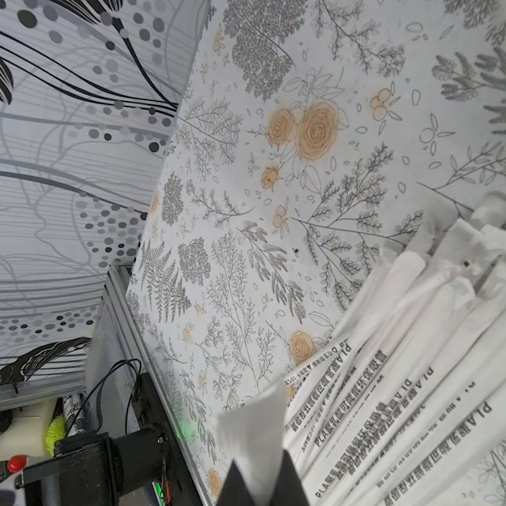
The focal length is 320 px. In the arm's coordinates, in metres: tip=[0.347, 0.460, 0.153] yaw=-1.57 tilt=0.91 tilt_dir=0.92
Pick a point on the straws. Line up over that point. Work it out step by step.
Straws: at (425, 376)
Going straight down, the gripper lands at: (421, 388)
Error right in the image ≈ 0.002 m
Error up in the image ≈ 0.007 m
Image right, in the arm's axes = (cos(yaw), sin(yaw)) = (cos(-1.57), sin(-1.57)) = (0.001, -1.000)
Image up, in the arm's axes = (-sin(yaw), cos(yaw)) = (1.000, 0.001)
Move = error right × image right + error up × image up = 0.002 × (0.001, -1.000) + 0.007 × (1.000, 0.001) = (0.007, -0.002) m
New position = tip + move = (0.347, 0.460) + (0.007, -0.002) = (0.354, 0.458) m
Distance to move = √(0.007² + (-0.002)²) = 0.007 m
Lined up already (within 0.02 m)? 0.007 < 0.02, so yes
